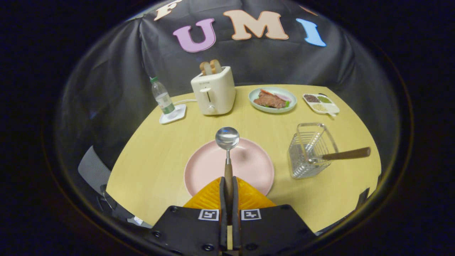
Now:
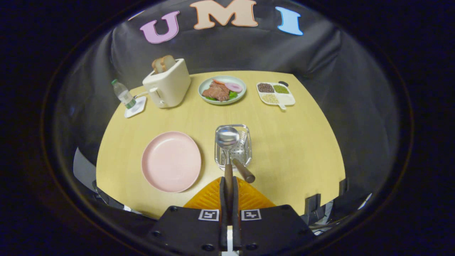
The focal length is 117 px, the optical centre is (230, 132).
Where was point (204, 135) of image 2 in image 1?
[265, 144]
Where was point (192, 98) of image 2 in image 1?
[242, 107]
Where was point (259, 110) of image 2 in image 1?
[313, 118]
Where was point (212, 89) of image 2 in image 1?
[264, 98]
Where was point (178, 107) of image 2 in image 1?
[227, 115]
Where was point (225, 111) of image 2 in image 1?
[281, 119]
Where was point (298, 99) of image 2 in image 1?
[341, 108]
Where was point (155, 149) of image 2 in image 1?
[203, 158]
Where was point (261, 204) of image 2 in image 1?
on the gripper
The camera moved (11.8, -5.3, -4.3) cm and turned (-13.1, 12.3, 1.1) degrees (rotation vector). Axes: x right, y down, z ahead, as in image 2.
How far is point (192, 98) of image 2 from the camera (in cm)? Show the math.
In image 1: (242, 107)
Lens distortion: too large to triangulate
Depth ≈ 48.5 cm
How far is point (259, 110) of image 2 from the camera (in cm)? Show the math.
In image 1: (313, 118)
Lens distortion: too large to triangulate
Depth ≈ 43.6 cm
